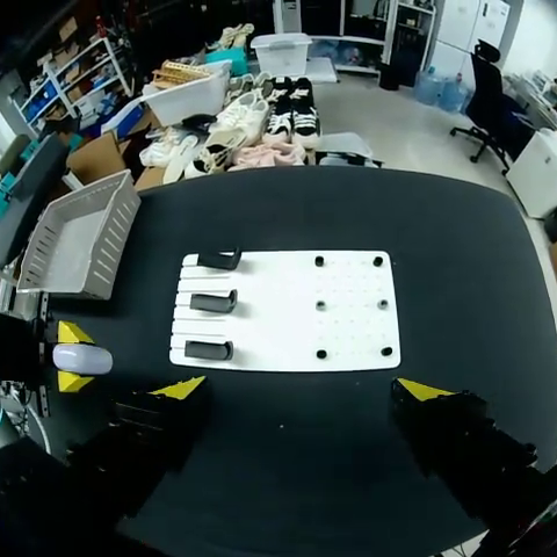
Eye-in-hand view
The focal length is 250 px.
- Could a parallel gripper set to 200 mm close around the white board at (277,327)? (Y/N)
- Y
- Compute the depth of the white board at (277,327) in camera coordinates. [millimetres]
- It's about 299 mm away.
